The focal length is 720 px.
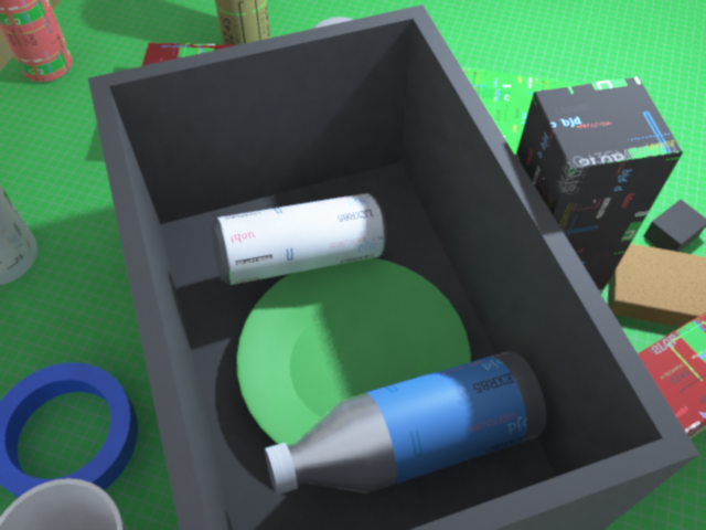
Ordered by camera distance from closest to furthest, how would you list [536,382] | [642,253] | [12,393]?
[536,382], [12,393], [642,253]

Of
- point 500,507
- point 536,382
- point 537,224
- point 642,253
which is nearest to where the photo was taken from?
point 500,507

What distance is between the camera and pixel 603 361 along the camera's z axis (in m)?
0.412

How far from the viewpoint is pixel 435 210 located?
632 millimetres

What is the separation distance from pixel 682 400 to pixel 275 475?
0.277m

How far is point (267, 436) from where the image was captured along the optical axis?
1.789 ft

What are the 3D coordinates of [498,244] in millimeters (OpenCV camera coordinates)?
(104, -15, 516)

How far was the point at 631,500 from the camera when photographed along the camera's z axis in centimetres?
42.9

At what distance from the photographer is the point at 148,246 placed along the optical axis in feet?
1.512

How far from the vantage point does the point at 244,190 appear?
25.72 inches

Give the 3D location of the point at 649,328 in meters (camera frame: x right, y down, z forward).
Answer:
(0.248, 0.053, 0.601)

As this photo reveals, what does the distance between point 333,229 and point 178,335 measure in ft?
0.477

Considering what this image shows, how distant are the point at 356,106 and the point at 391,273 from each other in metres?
0.145

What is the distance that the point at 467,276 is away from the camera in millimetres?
599

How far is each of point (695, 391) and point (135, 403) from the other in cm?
41.2

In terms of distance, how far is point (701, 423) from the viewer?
479 mm

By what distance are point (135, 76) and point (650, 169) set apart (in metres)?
0.358

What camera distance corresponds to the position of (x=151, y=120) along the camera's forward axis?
1.810 feet

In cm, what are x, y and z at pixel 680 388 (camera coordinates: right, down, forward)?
(22.4, 8.4, 49.2)

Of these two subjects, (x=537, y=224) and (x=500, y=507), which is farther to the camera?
(x=537, y=224)

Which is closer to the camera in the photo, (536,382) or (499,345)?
(536,382)

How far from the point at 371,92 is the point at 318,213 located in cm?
12.1
